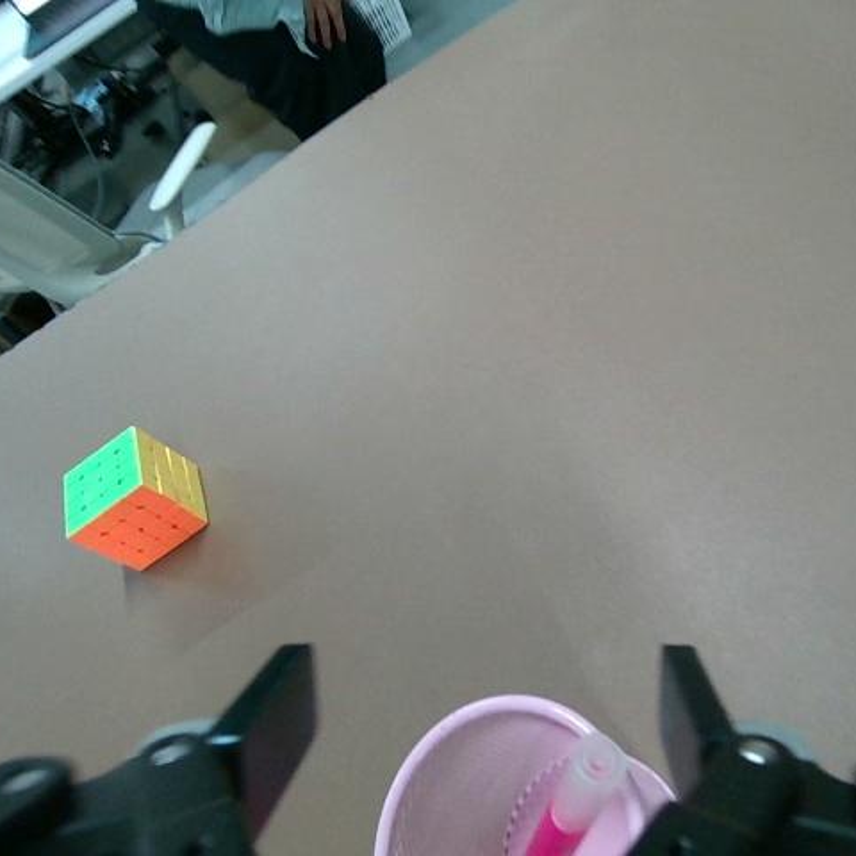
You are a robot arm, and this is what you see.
[INFO] the colour cube located at (136, 500) grip opening: 8.8 cm
[INFO] farther from camera (the colour cube located at (136, 500) vs the pink marker located at (591, 780)): The colour cube
[INFO] the colour cube located at (136, 500)–the pink marker located at (591, 780) distance: 36.0 cm
